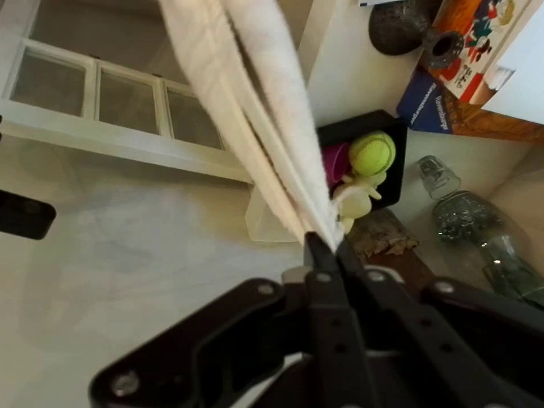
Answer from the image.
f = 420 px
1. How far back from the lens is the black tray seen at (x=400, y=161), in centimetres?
60.1 cm
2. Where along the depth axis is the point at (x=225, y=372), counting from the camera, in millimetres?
104 mm
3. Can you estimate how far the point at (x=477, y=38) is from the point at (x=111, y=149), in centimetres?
52.1 cm
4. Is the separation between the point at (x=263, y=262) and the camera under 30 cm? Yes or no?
no
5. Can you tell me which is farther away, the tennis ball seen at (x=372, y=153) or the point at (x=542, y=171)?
the point at (x=542, y=171)
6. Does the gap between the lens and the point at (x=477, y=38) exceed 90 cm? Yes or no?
no
